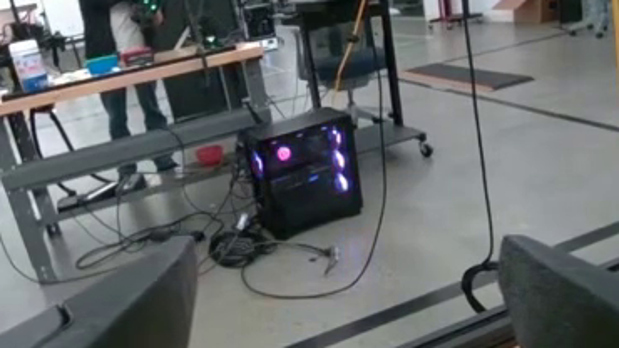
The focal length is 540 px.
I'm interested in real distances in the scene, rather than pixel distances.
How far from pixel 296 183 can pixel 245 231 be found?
0.954 ft

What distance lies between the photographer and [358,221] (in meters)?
2.155

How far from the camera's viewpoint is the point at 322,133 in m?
2.126

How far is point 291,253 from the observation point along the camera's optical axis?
200.7 cm

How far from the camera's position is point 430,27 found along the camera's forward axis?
5227mm

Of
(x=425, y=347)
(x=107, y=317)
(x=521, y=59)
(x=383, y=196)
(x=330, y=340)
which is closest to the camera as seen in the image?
(x=107, y=317)

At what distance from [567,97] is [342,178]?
5.313 ft

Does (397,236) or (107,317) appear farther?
(397,236)

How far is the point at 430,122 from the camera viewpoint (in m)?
3.054

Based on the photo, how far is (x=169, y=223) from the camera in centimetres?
238.6

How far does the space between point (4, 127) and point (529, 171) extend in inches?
78.48

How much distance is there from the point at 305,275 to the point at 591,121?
1.725 m

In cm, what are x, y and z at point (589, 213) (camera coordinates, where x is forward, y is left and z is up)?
(191.6, -97.9, -13.7)

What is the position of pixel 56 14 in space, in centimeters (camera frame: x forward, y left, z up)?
(355.3, 170.6, 107.5)

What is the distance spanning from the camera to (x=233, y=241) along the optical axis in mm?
2121

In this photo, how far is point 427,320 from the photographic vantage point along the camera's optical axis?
1.545 meters

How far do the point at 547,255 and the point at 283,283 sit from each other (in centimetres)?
178.6

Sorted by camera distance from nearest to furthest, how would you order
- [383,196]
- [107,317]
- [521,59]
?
1. [107,317]
2. [383,196]
3. [521,59]

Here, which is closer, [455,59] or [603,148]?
[603,148]

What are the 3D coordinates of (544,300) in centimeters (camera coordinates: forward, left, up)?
(9.1, -3.9, -2.1)

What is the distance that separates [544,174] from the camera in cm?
224.9

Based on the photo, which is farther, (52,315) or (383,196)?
(383,196)

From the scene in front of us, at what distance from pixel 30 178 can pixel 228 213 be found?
84.3 cm
